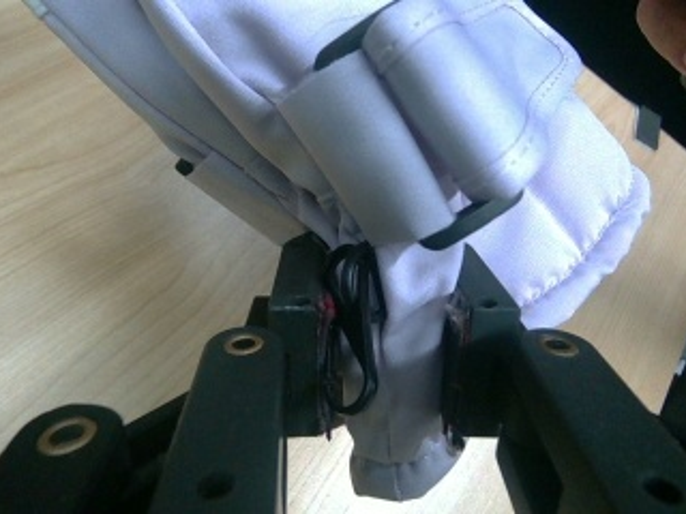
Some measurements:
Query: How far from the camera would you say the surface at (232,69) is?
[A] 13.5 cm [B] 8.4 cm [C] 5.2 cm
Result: [B]
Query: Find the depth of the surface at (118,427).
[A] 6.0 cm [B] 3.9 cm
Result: [A]
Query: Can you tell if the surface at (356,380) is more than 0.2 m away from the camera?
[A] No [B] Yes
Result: [A]
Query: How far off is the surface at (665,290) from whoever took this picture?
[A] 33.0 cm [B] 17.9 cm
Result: [A]
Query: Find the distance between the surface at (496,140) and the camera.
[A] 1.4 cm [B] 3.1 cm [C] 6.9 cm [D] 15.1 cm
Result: [C]
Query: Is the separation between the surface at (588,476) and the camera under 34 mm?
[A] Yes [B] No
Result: [B]
